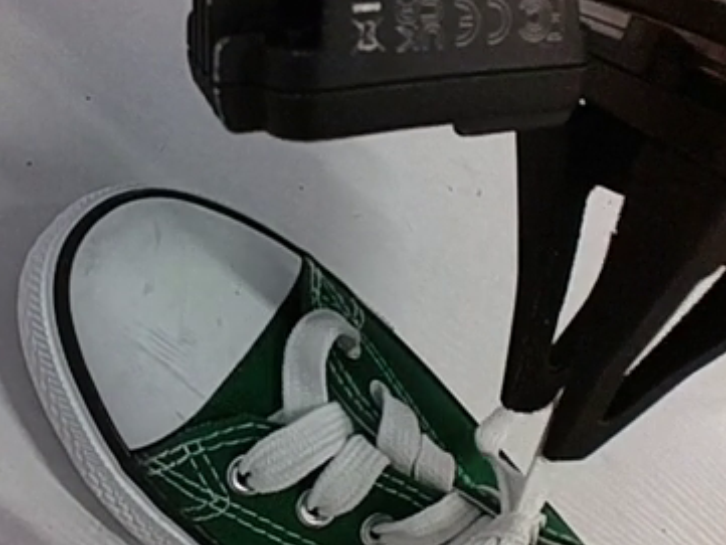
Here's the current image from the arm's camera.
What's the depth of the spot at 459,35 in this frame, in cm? 7.6 centimeters
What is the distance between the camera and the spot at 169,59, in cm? 23.0 centimeters
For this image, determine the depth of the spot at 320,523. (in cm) 14.8 centimeters
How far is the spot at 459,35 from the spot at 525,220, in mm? 78 millimeters
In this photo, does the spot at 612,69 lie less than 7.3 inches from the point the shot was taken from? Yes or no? Yes
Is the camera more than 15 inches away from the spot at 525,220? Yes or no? No
